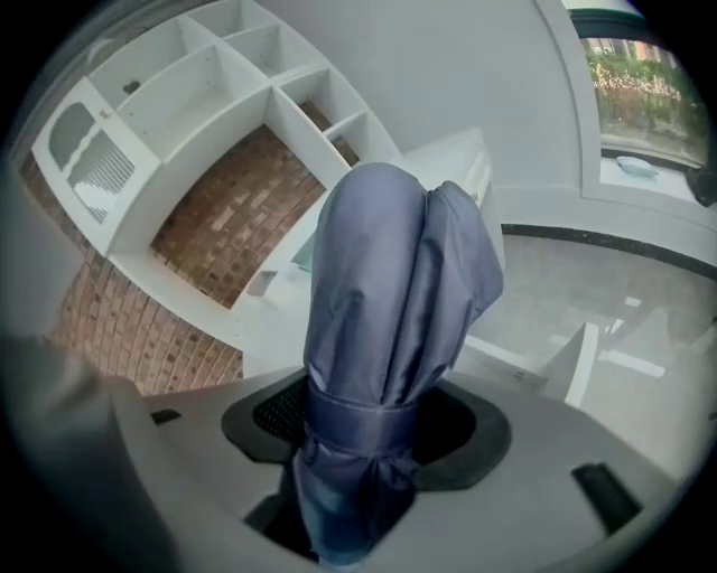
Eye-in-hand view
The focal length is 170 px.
Distance of the umbrella @ x=392, y=326 from the lens? I need it in cm. Answer: Relative to the camera, the umbrella @ x=392, y=326 sits at a depth of 6.6 cm.
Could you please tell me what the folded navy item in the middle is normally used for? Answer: Keeping off the rain
Now find how far the surface at x=297, y=148 is from the umbrella @ x=392, y=326. I need it in cm. Answer: A string stretched from the umbrella @ x=392, y=326 to the surface at x=297, y=148 would measure 81.2 cm.
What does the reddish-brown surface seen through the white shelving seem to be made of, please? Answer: It seems to be made of brick, or something patterned to look like it.
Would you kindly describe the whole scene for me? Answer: A fisheye view shows a folded dark blue umbrella held upright in front of a grey and black gripper. Behind it are white shelving with open compartments, a brick-patterned surface, a pale wall and a shiny grey floor. At the upper right, a window looks out on greenery.
